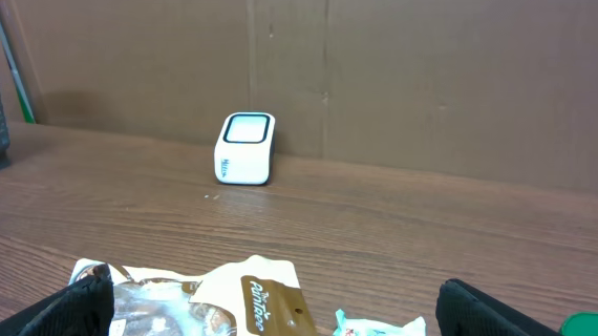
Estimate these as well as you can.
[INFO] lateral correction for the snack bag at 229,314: left
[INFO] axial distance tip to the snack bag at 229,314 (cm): 13.6
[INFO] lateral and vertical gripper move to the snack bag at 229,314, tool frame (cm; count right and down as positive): -4.0, 15.7
